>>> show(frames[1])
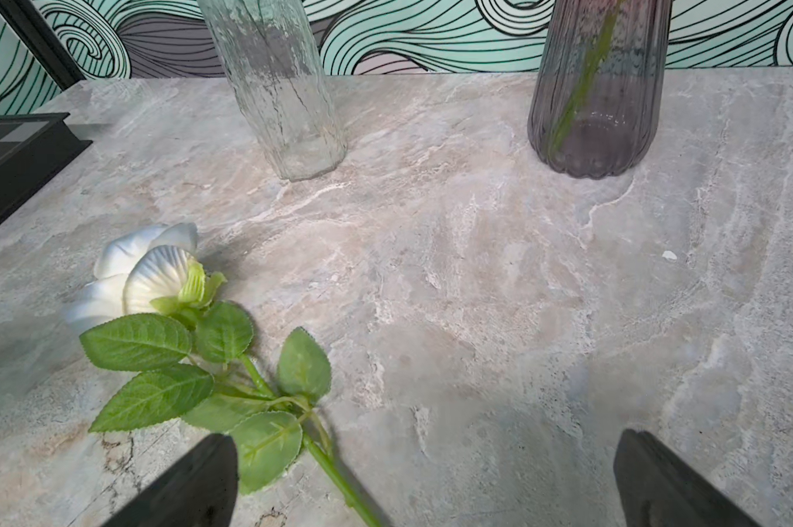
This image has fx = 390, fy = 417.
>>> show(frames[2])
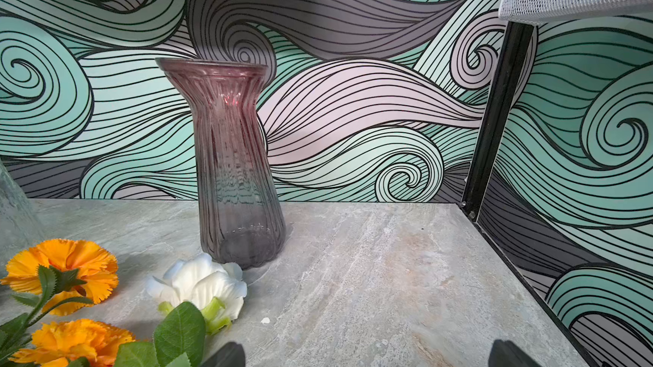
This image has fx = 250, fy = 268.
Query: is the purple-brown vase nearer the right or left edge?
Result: left
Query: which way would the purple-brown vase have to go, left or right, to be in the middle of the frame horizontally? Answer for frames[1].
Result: left
